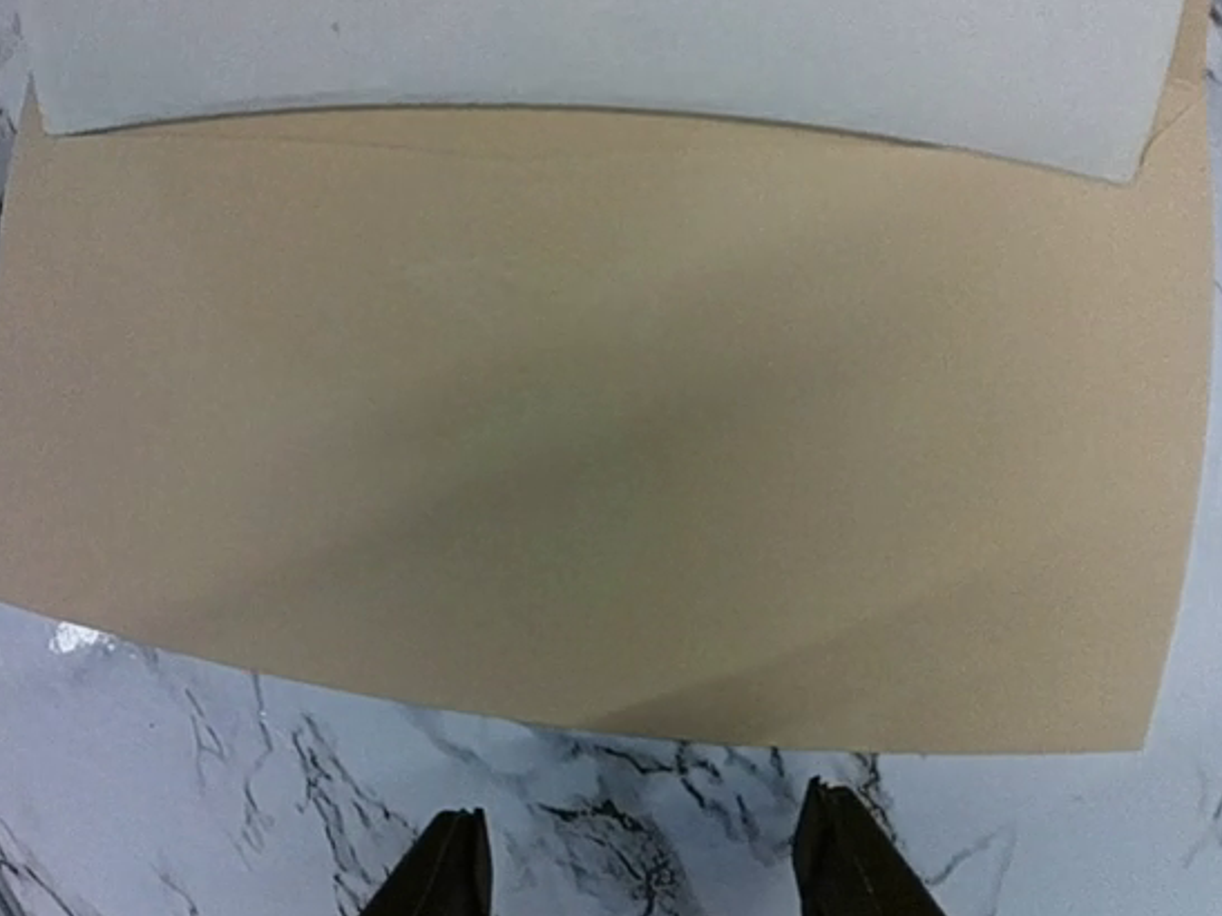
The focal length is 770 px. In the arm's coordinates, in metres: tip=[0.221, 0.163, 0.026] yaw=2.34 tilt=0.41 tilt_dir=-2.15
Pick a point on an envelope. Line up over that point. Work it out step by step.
Envelope: pixel (691, 427)
Going straight down, the gripper lands at: (634, 788)
Error right in the picture ≈ 0.008 m
Error up in the picture ≈ 0.055 m
Picture right, in the arm's axes = (cos(yaw), sin(yaw)) = (cos(2.34), sin(2.34)) = (-0.696, 0.718)
Picture up, in the arm's axes = (-sin(yaw), cos(yaw)) = (-0.718, -0.696)
Move = error right * picture right + error up * picture up = 0.008 * (-0.696, 0.718) + 0.055 * (-0.718, -0.696) = (-0.045, -0.033) m
New position = tip + move = (0.221, 0.163) + (-0.045, -0.033) = (0.176, 0.130) m
Length of the move = sqrt((-0.045)^2 + (-0.033)^2) = 0.056 m
Lined up before moving (within 0.02 m)? 0.056 >= 0.02, so no
